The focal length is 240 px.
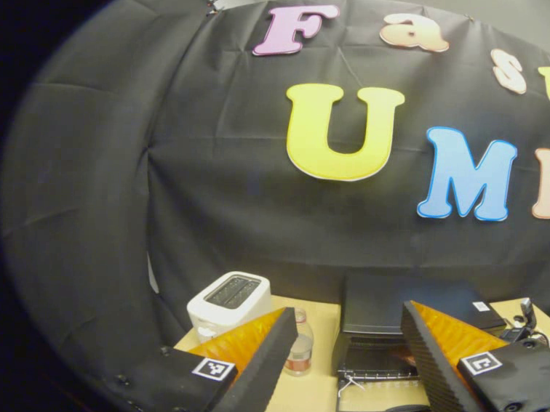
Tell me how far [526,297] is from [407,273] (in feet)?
2.092

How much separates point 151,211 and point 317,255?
0.667 metres

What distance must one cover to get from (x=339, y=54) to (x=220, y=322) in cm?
87.6

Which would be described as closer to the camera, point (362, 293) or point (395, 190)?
point (362, 293)

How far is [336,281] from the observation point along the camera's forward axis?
68.2 cm

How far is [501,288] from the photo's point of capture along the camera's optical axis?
497mm

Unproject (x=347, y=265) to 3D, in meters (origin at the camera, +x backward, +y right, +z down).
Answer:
(-0.662, 0.213, 0.209)

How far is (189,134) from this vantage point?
0.762 metres

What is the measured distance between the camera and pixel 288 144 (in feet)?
2.188

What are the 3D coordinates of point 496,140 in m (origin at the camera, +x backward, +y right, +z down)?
(-0.451, 0.671, -0.248)

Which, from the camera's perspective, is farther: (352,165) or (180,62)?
(180,62)

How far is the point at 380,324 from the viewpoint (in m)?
0.323

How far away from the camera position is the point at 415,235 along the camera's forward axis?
595 mm

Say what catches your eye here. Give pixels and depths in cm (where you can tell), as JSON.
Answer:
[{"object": "white toaster", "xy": [229, 297], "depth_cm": 47.4}, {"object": "black electric oven", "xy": [384, 316], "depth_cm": 34.6}, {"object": "small clear bottle", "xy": [299, 346]}]

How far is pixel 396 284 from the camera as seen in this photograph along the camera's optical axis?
46.8cm

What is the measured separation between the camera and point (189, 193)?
78.5 centimetres

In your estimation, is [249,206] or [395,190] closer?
[395,190]

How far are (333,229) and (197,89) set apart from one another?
75.1 centimetres
